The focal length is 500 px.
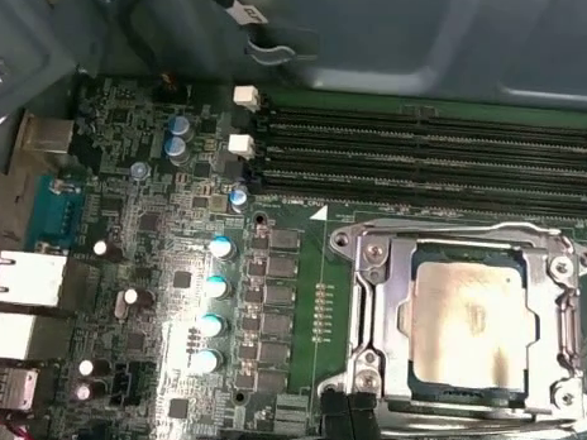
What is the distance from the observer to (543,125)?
0.650ft

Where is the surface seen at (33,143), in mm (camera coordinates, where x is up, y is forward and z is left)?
(27, 179, 91)

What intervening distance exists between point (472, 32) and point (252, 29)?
7.6 cm

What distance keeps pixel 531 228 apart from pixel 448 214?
0.104 ft

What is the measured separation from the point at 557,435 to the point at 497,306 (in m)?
0.049

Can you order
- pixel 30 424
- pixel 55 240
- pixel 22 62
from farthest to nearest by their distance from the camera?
pixel 55 240
pixel 30 424
pixel 22 62

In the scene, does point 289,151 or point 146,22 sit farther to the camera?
point 289,151

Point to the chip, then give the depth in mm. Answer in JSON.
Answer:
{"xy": [466, 317], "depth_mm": 176}

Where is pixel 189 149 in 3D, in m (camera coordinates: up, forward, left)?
(0.028, 0.202, 0.041)

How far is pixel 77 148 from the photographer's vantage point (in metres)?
0.186

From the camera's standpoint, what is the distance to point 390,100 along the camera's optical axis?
205 millimetres

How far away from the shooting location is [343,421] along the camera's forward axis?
136 millimetres

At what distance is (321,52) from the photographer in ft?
0.628

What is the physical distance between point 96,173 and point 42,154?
0.023 meters

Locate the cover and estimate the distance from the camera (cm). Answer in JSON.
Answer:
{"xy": [382, 291], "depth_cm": 18.1}

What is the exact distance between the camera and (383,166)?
0.643 feet

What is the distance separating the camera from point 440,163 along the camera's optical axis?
0.196m

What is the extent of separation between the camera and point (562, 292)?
179 millimetres
